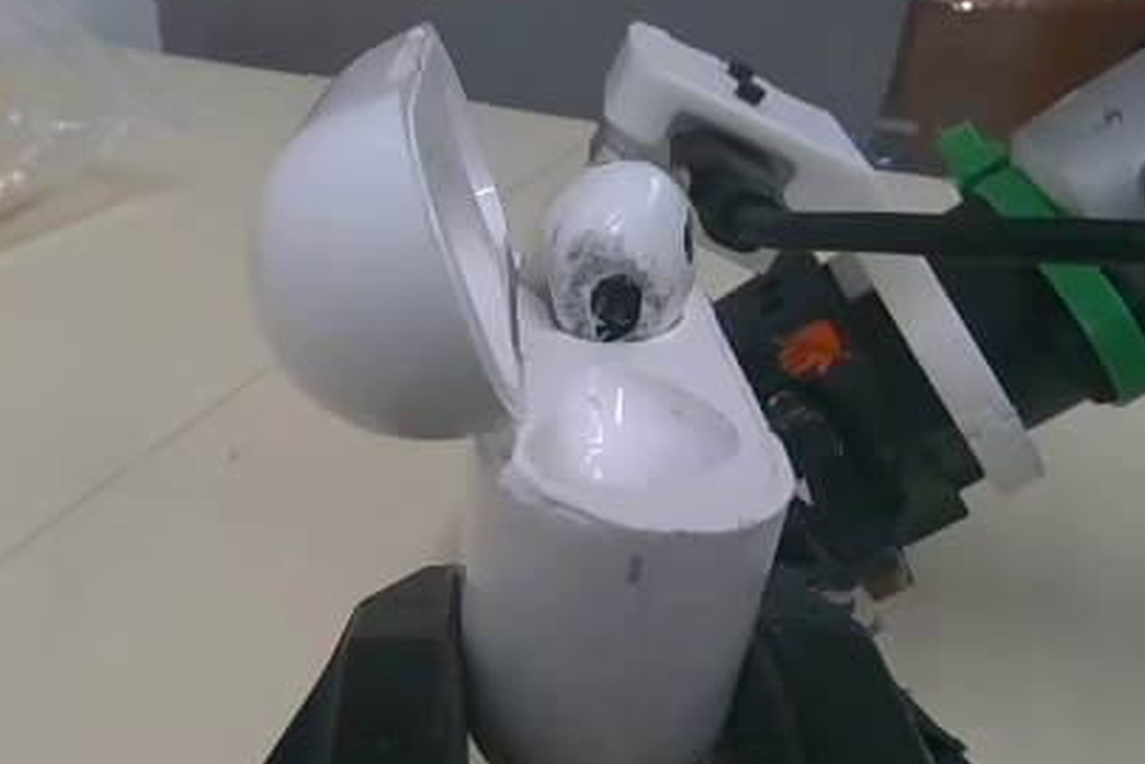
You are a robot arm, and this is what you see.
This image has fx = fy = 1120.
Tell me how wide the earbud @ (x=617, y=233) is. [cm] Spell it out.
one centimetre
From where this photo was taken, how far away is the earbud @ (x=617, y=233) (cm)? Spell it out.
eight centimetres
